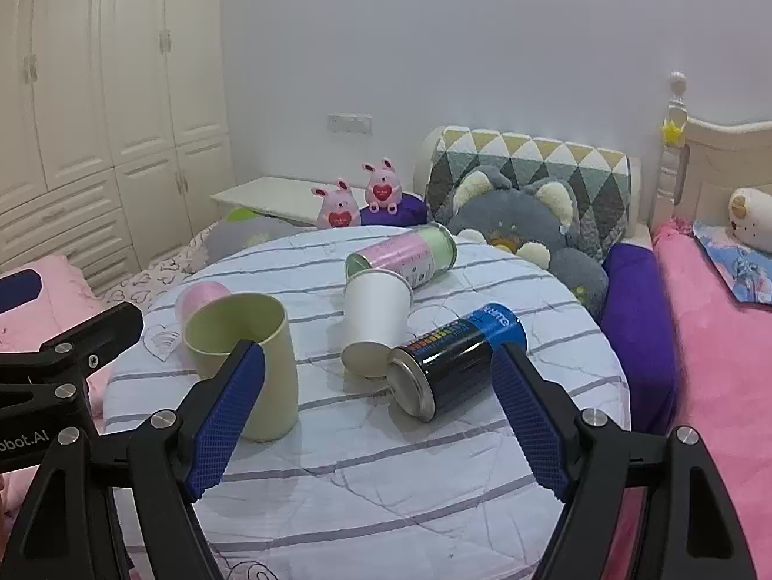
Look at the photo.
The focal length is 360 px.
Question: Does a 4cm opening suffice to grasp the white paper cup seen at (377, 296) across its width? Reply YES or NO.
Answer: NO

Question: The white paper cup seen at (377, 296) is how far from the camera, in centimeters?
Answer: 33.0cm

